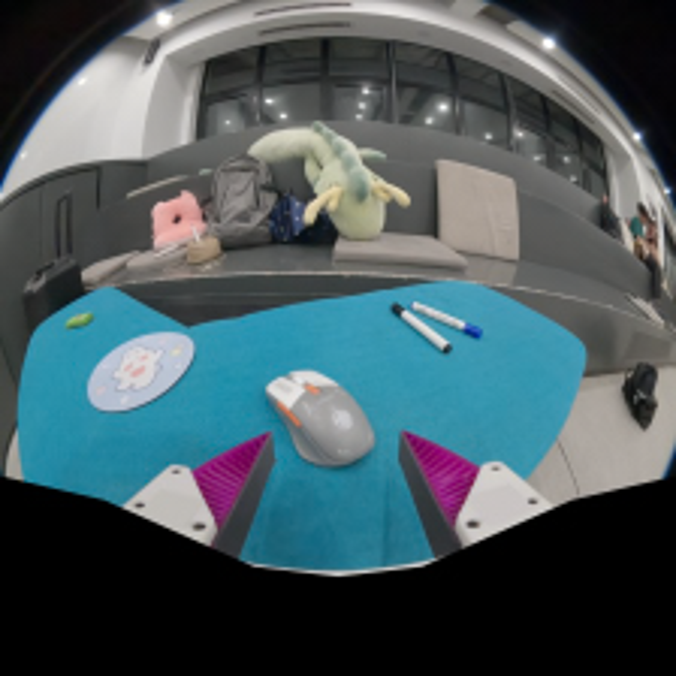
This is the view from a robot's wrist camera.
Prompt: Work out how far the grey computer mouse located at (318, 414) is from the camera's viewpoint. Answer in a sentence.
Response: I'd estimate 8.5 inches.

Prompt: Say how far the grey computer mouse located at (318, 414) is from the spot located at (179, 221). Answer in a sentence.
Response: It comes to 54.0 inches.

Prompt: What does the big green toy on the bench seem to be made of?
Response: It seems to be made of soft plush fabric with stuffing inside.

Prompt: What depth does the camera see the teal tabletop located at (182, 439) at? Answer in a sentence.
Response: I'd say 8.4 inches.

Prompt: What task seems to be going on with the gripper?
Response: Reaching for the computer mouse

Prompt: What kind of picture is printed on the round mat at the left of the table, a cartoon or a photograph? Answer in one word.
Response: Cartoon

